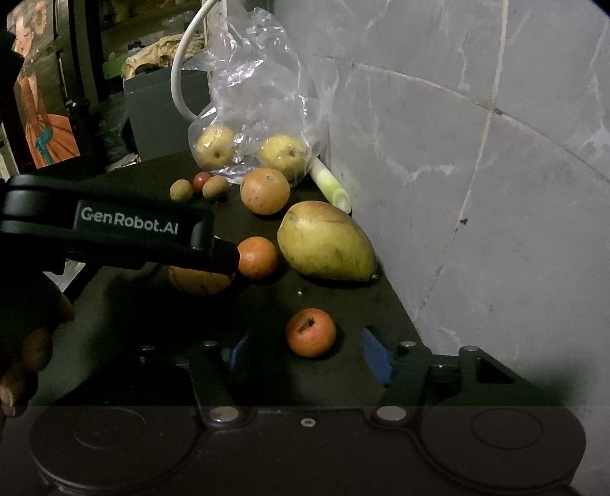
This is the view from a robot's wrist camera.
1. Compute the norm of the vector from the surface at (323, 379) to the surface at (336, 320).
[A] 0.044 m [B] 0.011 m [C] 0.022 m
A
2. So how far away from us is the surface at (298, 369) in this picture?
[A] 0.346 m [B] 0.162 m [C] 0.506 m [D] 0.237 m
B
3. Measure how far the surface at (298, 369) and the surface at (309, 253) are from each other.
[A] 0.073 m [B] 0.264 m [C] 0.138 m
A
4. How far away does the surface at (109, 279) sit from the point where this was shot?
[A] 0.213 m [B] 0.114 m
A
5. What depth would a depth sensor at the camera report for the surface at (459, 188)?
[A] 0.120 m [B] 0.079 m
A
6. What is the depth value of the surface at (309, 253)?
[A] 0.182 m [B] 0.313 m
A
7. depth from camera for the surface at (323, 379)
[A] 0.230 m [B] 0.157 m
B
